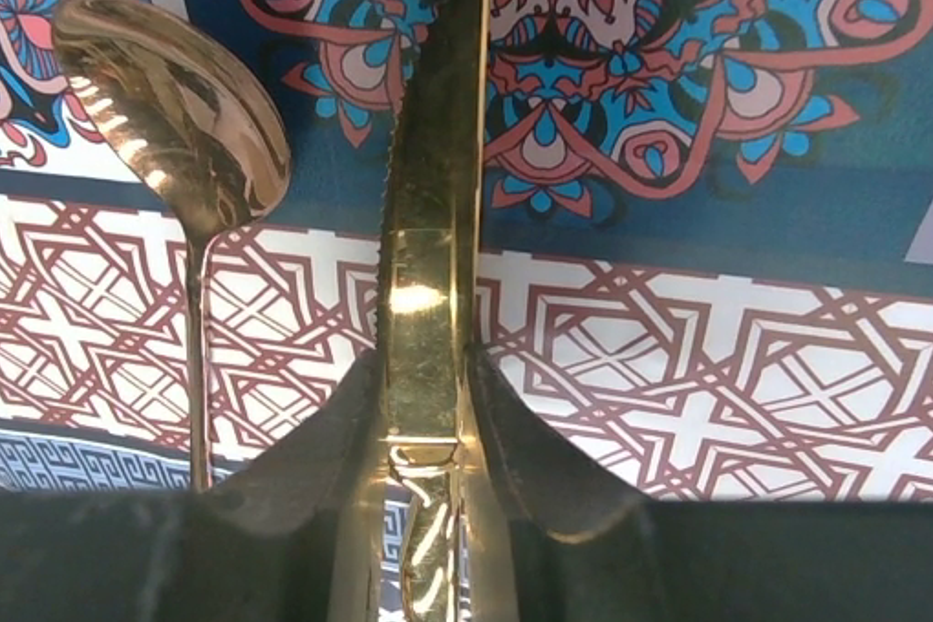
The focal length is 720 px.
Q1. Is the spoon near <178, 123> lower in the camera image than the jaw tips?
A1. No.

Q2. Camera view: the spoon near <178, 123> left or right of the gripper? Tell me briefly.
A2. Looks like left.

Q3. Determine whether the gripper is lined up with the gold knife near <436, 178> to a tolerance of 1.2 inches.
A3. No

